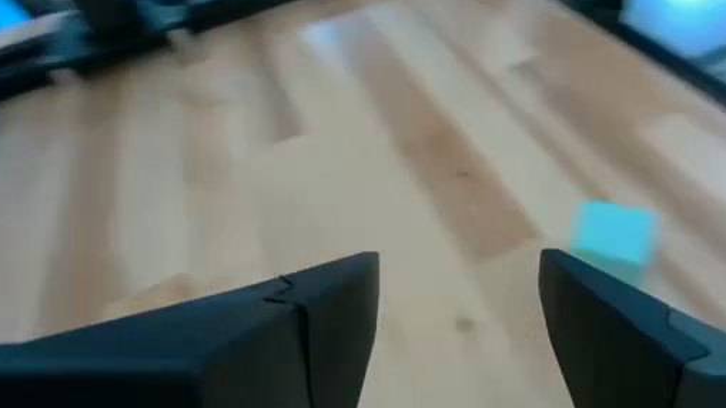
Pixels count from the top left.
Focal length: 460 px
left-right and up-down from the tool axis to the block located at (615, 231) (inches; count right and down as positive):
3, 1
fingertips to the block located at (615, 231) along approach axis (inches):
3
